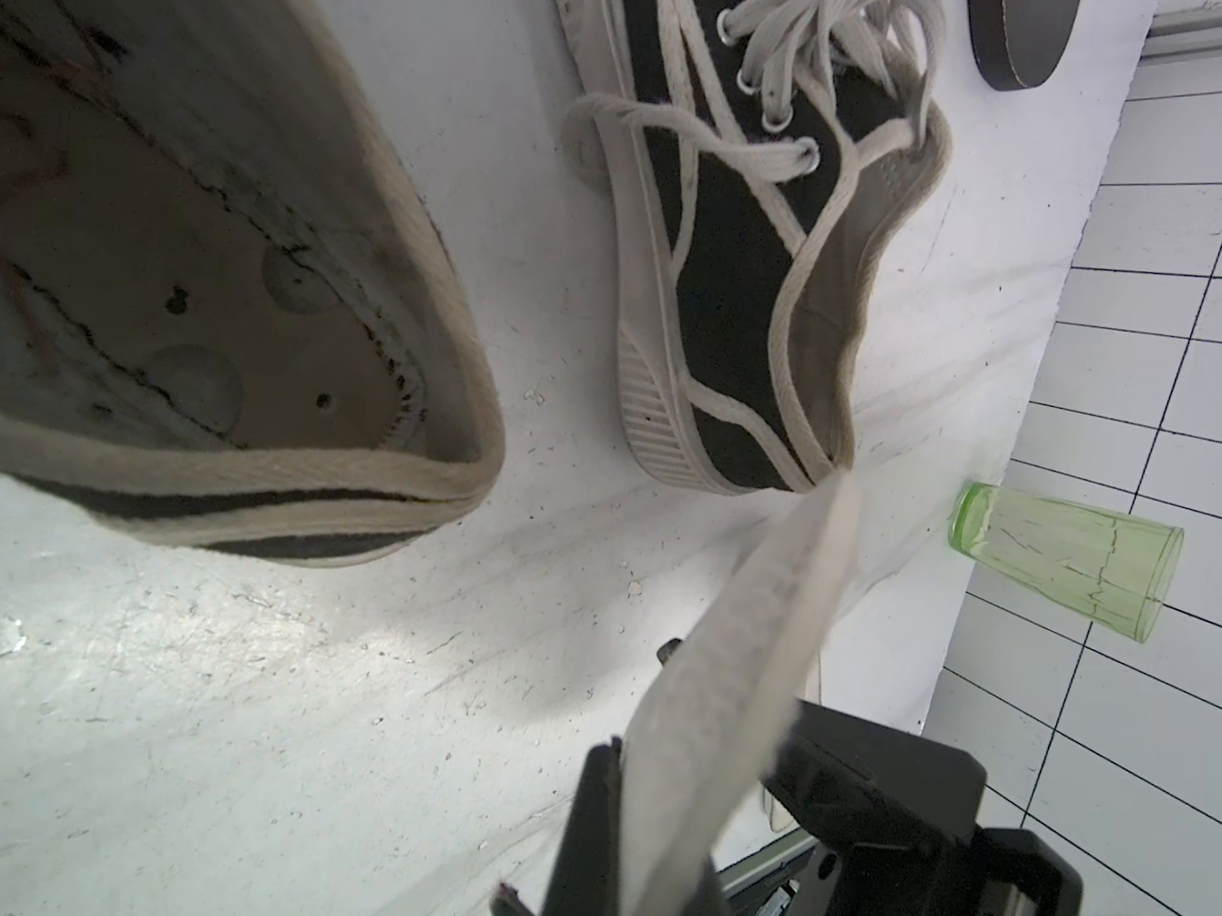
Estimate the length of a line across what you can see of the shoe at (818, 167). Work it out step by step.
Physical size ≈ 10.0 cm
Edges: (612, 190), (947, 154)
Size in the image = √((947 - 612)² + (190 - 154)²) = 337 px
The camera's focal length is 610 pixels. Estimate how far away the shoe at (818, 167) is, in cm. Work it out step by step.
Distance = focal length · physical size / size in the image = 610 · 10.0 / 337 = 18.1 cm
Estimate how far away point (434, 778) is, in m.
0.235
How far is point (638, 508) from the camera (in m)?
0.271
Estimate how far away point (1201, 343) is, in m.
0.548
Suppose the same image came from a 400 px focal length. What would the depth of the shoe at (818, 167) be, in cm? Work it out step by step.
Distance = focal length · physical size / size in the image = 400 · 10.0 / 337 = 11.9 cm
